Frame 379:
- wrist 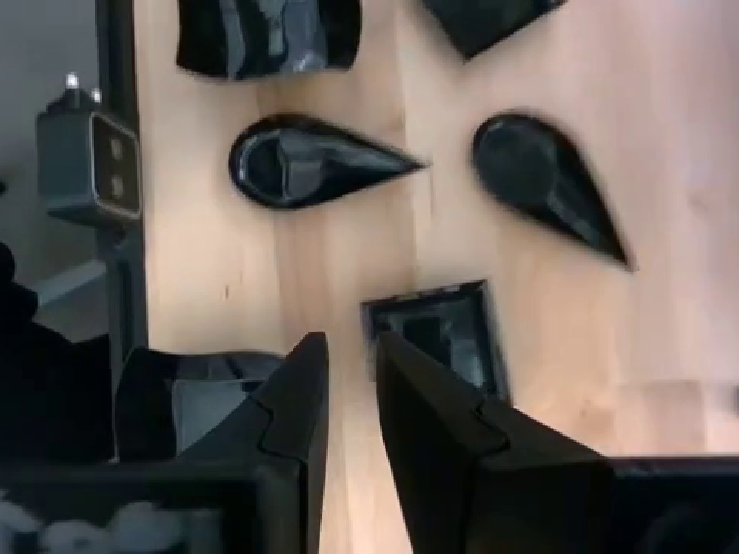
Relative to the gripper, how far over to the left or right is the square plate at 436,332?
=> 48 mm to the right
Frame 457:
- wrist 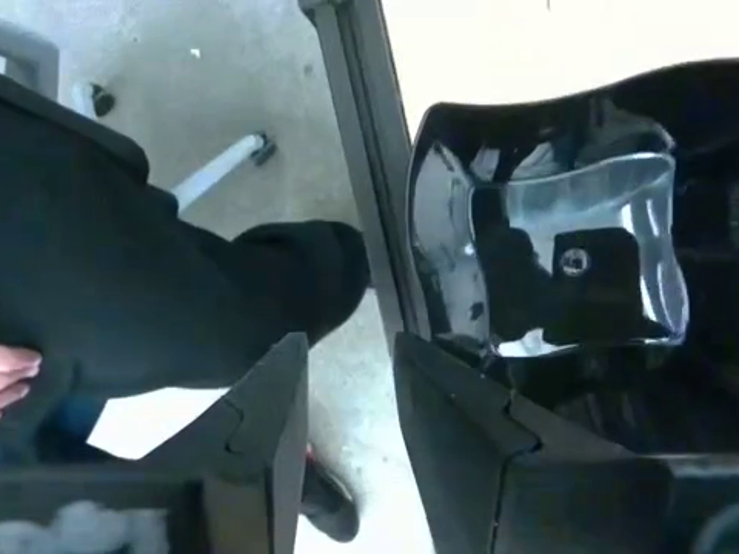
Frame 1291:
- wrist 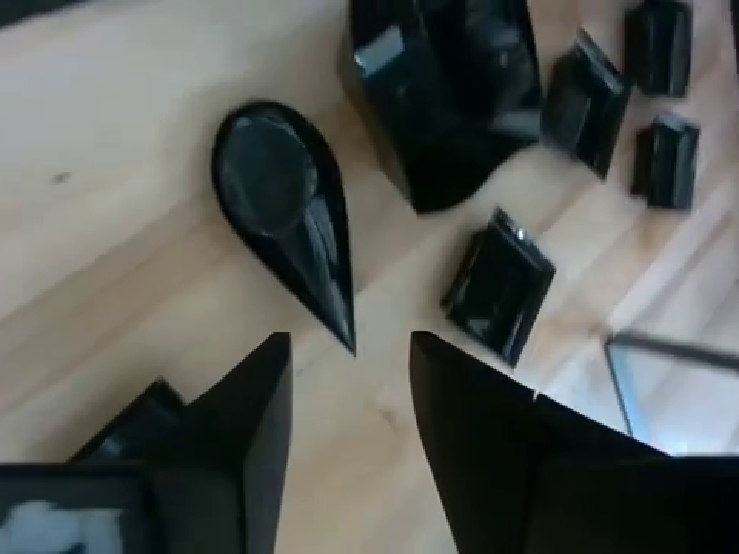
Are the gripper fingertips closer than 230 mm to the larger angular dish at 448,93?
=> Yes
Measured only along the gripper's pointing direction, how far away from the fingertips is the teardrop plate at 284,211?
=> Roughly 83 mm
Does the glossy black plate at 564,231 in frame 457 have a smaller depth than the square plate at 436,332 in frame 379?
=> Yes
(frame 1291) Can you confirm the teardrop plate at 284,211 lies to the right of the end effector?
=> No
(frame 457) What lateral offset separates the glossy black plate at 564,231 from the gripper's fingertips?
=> 50 mm to the right
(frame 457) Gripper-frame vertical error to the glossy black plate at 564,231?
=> 24 mm up
